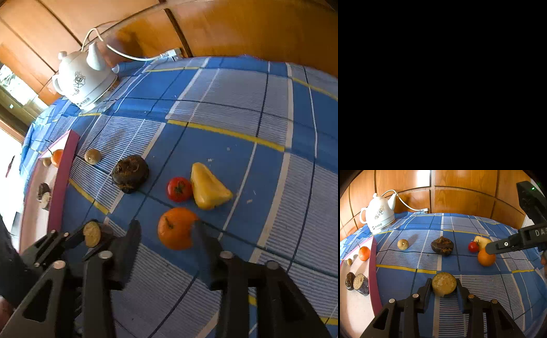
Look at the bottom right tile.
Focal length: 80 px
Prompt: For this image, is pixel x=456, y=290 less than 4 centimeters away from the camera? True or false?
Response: False

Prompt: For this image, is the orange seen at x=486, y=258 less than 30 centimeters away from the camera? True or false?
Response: True

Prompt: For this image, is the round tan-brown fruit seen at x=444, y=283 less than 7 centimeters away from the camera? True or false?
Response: False

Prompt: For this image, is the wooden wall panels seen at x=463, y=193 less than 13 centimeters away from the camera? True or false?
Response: False

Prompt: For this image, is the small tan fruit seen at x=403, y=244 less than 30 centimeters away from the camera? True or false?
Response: True

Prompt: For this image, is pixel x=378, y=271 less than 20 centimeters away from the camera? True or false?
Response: True

